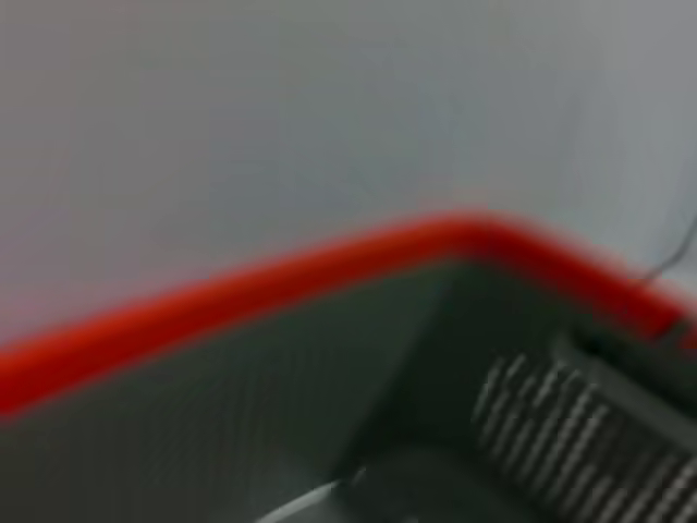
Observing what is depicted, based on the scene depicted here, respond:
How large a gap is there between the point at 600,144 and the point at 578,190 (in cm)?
3.5

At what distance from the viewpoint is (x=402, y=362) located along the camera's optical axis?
40.1cm

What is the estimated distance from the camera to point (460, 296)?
1.260 ft

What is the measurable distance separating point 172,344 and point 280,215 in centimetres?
6.9

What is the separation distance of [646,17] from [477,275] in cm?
19.1

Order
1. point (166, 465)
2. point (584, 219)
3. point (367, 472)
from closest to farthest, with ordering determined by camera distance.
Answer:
1. point (166, 465)
2. point (367, 472)
3. point (584, 219)

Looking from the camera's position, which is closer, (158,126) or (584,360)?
(158,126)

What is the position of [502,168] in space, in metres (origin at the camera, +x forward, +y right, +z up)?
(0.386, 0.093, 0.057)

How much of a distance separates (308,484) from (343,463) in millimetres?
27

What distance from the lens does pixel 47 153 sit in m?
0.20

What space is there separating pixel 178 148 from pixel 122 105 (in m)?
0.03

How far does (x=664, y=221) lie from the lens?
2.186 feet

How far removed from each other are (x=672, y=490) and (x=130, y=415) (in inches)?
10.82

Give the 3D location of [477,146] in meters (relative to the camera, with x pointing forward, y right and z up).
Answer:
(0.355, 0.072, 0.064)

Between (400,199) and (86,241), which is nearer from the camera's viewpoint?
(86,241)

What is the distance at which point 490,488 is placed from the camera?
43.1 cm

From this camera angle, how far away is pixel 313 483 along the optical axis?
1.370 ft

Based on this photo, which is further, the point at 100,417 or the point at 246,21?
the point at 100,417

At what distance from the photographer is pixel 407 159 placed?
1.051ft

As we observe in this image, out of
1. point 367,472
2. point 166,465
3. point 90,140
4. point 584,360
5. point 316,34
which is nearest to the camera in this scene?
point 90,140

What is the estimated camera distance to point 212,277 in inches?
10.82

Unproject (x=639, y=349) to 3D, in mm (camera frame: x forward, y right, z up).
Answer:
(336, 150, -42)

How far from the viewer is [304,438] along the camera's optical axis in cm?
37.7
